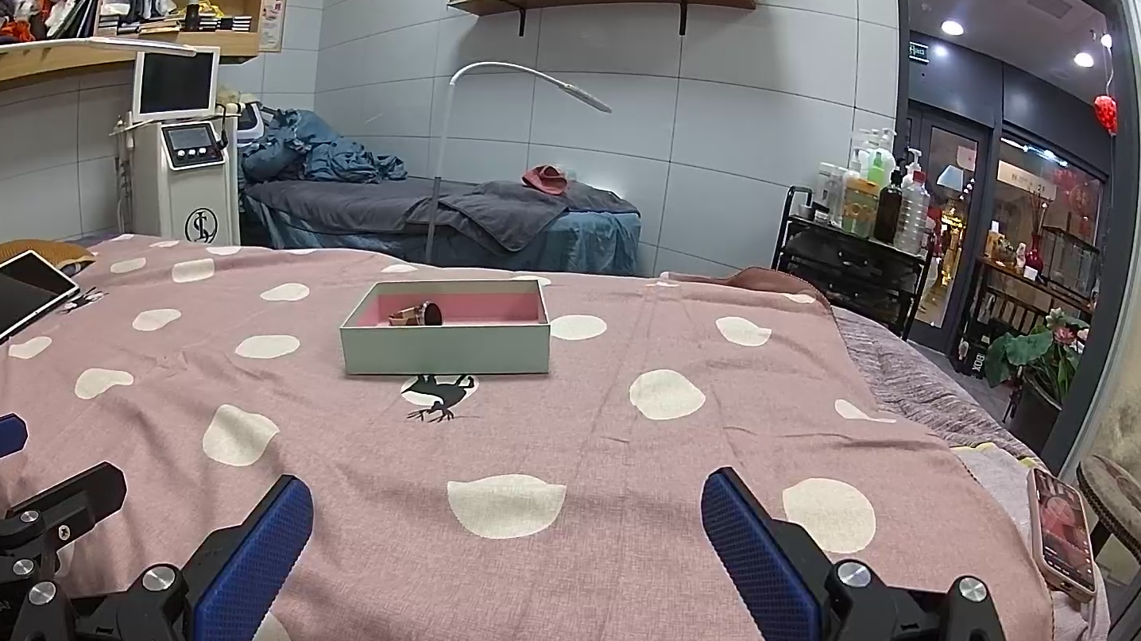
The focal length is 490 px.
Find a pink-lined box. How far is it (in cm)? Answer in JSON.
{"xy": [493, 329], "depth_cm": 44.0}
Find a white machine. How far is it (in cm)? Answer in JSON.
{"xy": [180, 139], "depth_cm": 127.8}
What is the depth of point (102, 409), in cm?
31.2
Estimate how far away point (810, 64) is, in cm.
110.0
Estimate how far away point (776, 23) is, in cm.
111.6
